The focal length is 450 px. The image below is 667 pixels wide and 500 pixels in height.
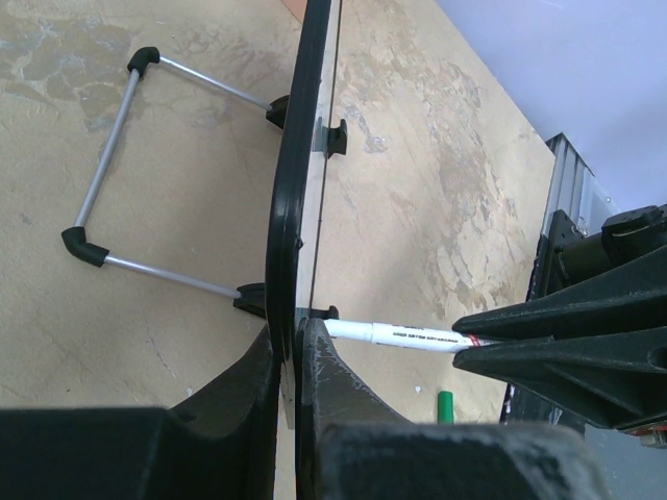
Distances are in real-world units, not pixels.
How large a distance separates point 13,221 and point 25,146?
0.046 metres

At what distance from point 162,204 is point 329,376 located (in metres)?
0.216

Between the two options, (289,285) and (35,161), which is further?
(35,161)

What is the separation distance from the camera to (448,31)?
2.103 ft

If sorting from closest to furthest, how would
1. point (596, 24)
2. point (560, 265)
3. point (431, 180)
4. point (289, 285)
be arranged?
point (289, 285)
point (431, 180)
point (560, 265)
point (596, 24)

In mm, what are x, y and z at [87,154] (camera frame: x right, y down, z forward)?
(-146, -56, 259)

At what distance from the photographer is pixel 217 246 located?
0.291m

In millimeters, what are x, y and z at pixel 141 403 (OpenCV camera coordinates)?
(-101, 80, 229)

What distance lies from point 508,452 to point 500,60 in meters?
0.795

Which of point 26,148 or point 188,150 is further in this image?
point 188,150

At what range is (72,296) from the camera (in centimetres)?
22.8

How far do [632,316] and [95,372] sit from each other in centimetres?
24.8

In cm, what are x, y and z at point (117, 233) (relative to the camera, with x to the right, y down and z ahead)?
(-12.5, -0.9, 25.4)

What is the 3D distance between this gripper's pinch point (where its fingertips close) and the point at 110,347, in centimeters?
13.7

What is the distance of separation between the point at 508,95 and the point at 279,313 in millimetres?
760

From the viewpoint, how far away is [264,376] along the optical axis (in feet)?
0.316

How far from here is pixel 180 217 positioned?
28.2 cm

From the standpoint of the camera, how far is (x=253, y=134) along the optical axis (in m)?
0.345

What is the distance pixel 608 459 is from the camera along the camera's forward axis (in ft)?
1.567

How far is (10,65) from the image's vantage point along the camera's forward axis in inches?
9.88

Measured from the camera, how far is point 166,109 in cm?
30.4

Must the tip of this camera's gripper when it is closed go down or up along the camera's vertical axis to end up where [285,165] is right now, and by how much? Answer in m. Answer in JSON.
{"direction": "up", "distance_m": 0.044}

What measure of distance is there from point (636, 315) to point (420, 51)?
47.1 centimetres

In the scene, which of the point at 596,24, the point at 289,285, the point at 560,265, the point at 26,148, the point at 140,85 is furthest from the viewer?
the point at 596,24

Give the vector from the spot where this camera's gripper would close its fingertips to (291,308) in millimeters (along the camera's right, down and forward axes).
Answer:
(2, -13, -46)

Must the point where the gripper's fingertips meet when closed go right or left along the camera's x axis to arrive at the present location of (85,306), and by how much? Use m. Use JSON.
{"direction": "left", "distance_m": 0.119}

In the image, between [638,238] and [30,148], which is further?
[638,238]
